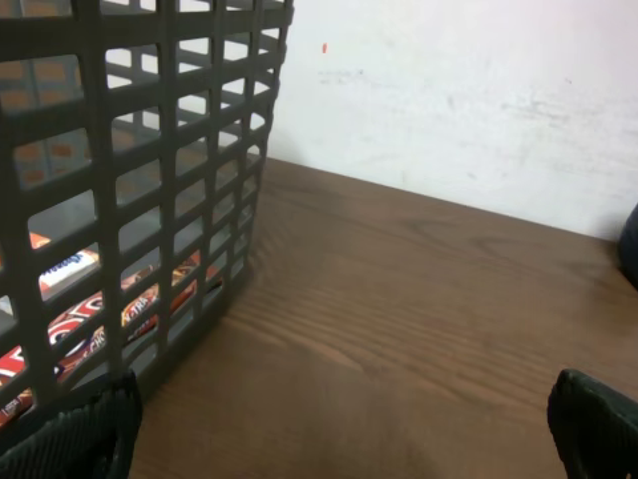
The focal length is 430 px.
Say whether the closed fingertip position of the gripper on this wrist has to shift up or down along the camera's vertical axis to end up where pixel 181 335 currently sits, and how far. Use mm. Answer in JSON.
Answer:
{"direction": "down", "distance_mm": 28}

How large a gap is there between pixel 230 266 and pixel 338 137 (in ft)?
1.16

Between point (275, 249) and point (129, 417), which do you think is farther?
point (275, 249)

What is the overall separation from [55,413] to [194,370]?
0.24 m

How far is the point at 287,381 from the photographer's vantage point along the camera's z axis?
1.009ft

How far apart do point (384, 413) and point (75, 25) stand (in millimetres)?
271

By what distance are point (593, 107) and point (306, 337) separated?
1.445ft

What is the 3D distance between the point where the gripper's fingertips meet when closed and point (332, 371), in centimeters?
23.3

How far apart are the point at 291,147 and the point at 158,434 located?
0.46 meters

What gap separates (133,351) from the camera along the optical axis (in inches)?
9.13

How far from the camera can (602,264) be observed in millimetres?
506

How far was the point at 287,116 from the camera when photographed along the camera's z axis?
62.1 centimetres

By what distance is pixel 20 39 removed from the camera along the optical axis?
0.11 m

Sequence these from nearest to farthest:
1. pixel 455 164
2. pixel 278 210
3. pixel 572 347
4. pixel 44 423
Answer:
pixel 44 423 < pixel 572 347 < pixel 278 210 < pixel 455 164

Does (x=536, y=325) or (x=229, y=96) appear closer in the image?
(x=229, y=96)

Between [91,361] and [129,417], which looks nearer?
[129,417]

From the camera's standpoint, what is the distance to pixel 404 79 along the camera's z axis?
55.1 cm

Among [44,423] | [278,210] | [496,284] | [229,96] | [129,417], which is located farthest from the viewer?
[278,210]

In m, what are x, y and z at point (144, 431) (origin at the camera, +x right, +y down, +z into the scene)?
(-0.105, 0.115, 0.263)

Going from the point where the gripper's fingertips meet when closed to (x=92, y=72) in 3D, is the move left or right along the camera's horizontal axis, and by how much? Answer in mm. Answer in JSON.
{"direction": "left", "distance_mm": 75}

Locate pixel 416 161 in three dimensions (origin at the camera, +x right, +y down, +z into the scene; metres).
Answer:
(0.136, -0.108, 0.596)

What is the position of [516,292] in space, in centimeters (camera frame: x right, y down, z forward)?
(20.4, 5.4, 43.5)

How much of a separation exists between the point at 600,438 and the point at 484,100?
52.9cm

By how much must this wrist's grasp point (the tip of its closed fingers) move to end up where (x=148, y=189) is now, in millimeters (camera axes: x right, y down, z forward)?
(-77, -55, 94)

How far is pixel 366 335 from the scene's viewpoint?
1.163 ft

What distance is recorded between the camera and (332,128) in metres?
0.61

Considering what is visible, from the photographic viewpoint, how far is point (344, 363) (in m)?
0.33
